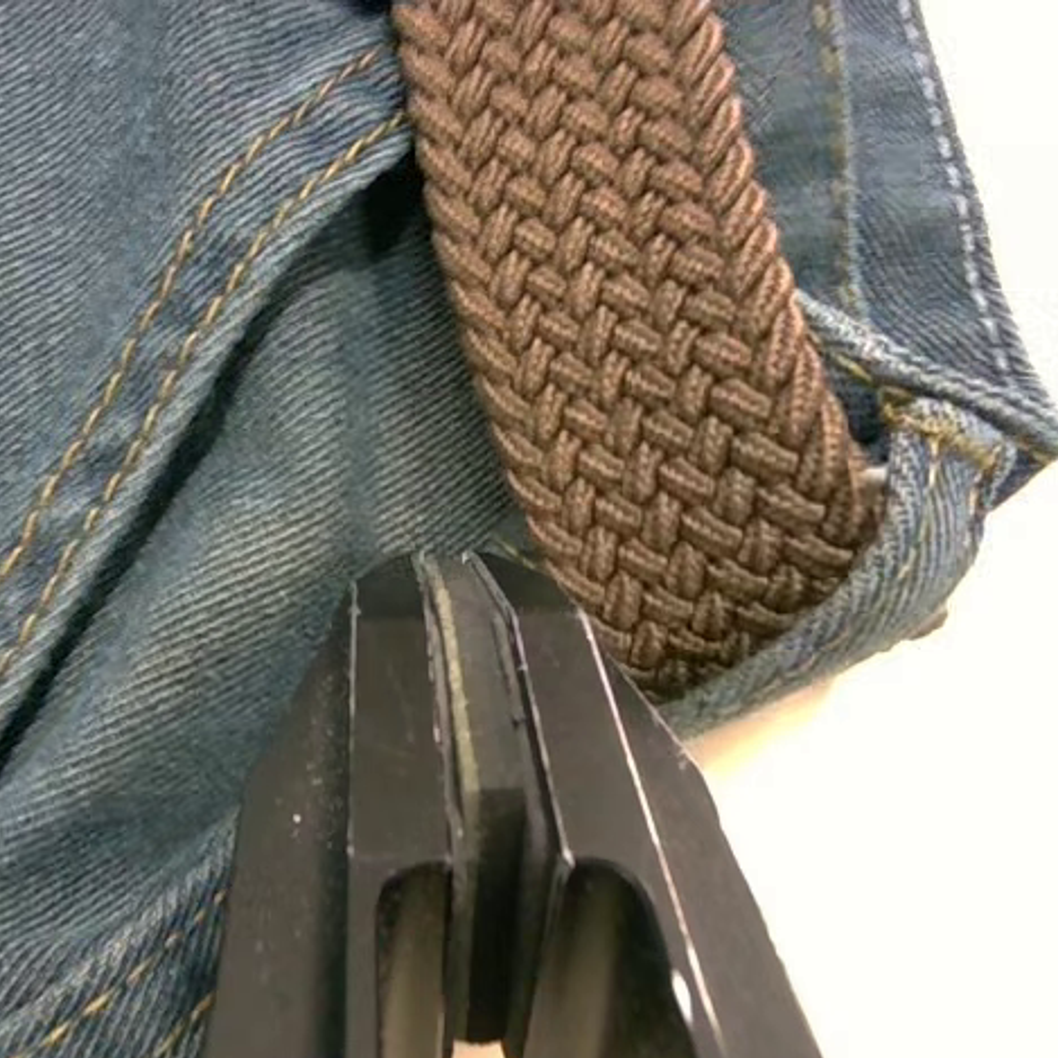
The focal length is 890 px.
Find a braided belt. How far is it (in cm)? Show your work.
Position in the image: (682, 456)
Opposite edges: (471, 371), (788, 267)
Size in the image = √((788 - 471)² + (371 - 267)²) = 334 px
True size ≈ 3.2 cm
Distance from the camera = focal length × true size / size in the image = 890 × 3.2 / 334 = 8.5 cm
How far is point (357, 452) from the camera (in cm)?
9.5
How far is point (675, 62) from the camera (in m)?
0.09
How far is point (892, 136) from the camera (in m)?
0.10
